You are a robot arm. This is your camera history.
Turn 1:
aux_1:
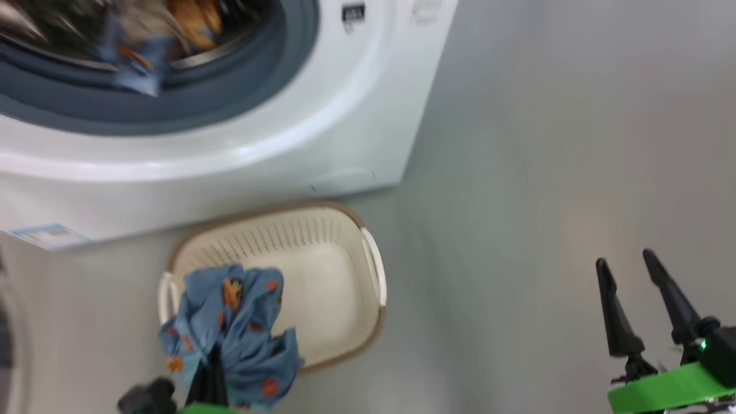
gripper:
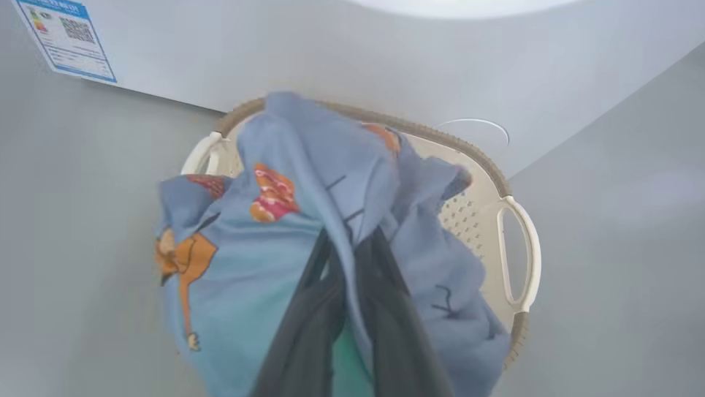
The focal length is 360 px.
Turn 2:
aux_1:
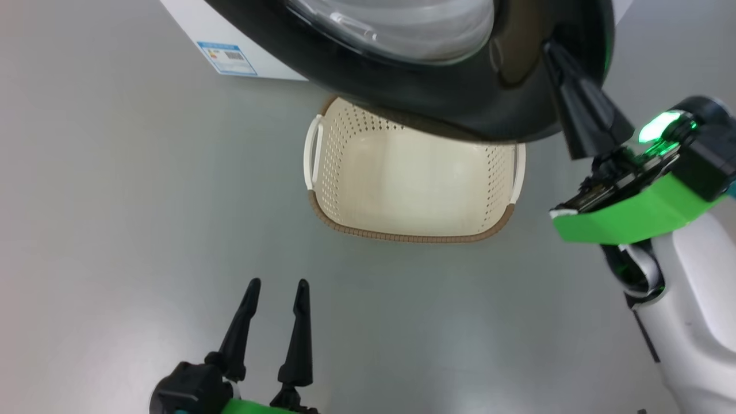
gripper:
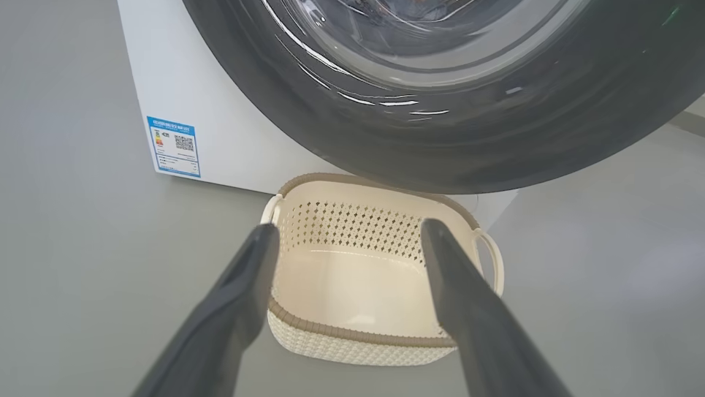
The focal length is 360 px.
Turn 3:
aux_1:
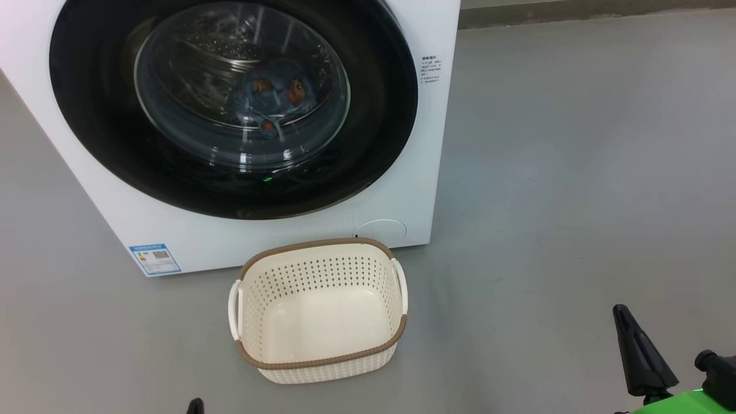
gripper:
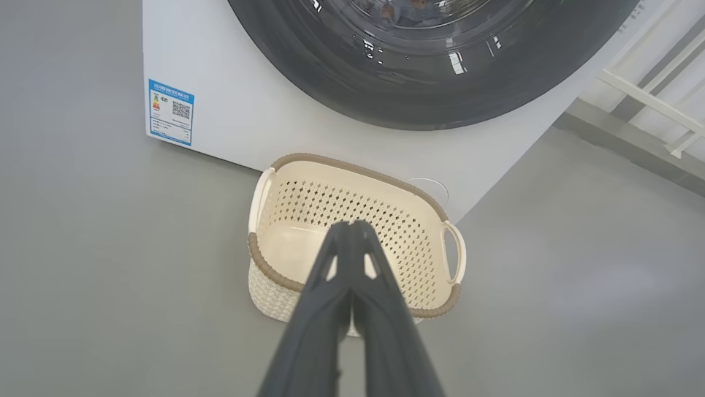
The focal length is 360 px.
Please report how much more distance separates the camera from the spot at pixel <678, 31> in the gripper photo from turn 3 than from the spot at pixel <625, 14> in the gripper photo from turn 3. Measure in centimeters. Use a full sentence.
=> With the spot at pixel <625, 14> in the gripper photo from turn 3 set to zero depth, the spot at pixel <678, 31> in the gripper photo from turn 3 sits at 74 cm.
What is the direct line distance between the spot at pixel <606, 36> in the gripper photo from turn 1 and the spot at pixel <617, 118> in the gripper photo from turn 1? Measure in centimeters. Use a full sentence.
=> The real-world distance between the spot at pixel <606, 36> in the gripper photo from turn 1 and the spot at pixel <617, 118> in the gripper photo from turn 1 is approximately 47 cm.
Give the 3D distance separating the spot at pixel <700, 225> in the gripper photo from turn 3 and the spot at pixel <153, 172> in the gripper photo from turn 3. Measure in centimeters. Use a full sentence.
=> Taking depth into account, the spot at pixel <700, 225> in the gripper photo from turn 3 and the spot at pixel <153, 172> in the gripper photo from turn 3 are 164 cm apart.
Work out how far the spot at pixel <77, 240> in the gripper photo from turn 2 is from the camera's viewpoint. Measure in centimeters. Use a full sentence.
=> Along the camera's viewing axis, the spot at pixel <77, 240> in the gripper photo from turn 2 is 47 cm out.
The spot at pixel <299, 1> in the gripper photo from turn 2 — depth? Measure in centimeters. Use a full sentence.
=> The estimated depth of the spot at pixel <299, 1> in the gripper photo from turn 2 from the camera is 36 cm.
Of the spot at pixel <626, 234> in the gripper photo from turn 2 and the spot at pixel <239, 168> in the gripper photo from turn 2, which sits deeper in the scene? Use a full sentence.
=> Between the spot at pixel <626, 234> in the gripper photo from turn 2 and the spot at pixel <239, 168> in the gripper photo from turn 2, the greater distance from the camera belongs to the spot at pixel <626, 234> in the gripper photo from turn 2.
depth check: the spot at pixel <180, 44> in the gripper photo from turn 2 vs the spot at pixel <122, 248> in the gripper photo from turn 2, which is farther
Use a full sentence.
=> Of the spot at pixel <180, 44> in the gripper photo from turn 2 and the spot at pixel <122, 248> in the gripper photo from turn 2, the camera is farther from the spot at pixel <122, 248> in the gripper photo from turn 2.
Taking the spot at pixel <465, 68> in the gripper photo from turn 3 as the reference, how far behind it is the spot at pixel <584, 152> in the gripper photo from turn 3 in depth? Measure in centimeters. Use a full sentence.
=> The depth gap between the spot at pixel <465, 68> in the gripper photo from turn 3 and the farther spot at pixel <584, 152> in the gripper photo from turn 3 is 78 cm.
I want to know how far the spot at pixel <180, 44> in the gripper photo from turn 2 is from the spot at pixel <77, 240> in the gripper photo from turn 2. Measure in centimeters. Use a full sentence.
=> The distance of the spot at pixel <180, 44> in the gripper photo from turn 2 from the spot at pixel <77, 240> in the gripper photo from turn 2 is about 30 cm.
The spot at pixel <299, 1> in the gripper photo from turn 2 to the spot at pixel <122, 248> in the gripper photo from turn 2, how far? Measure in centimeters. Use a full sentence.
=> In the real scene, the spot at pixel <299, 1> in the gripper photo from turn 2 and the spot at pixel <122, 248> in the gripper photo from turn 2 are separated by 39 cm, point to point.
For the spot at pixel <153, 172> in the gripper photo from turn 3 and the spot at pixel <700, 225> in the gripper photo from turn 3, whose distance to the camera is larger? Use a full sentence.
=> Of the spot at pixel <153, 172> in the gripper photo from turn 3 and the spot at pixel <700, 225> in the gripper photo from turn 3, the camera is farther from the spot at pixel <700, 225> in the gripper photo from turn 3.
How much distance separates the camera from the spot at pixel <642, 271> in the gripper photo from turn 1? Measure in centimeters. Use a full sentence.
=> The distance from the camera to the spot at pixel <642, 271> in the gripper photo from turn 1 is 50 cm.
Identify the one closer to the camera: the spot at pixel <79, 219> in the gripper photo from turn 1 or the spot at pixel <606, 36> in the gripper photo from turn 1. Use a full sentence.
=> In the comparison between the spot at pixel <79, 219> in the gripper photo from turn 1 and the spot at pixel <606, 36> in the gripper photo from turn 1, the closer to the camera is the spot at pixel <606, 36> in the gripper photo from turn 1.
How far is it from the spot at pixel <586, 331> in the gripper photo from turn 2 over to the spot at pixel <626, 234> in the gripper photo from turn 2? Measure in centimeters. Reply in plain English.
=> Straight-line distance, the spot at pixel <586, 331> in the gripper photo from turn 2 to the spot at pixel <626, 234> in the gripper photo from turn 2: 30 cm.
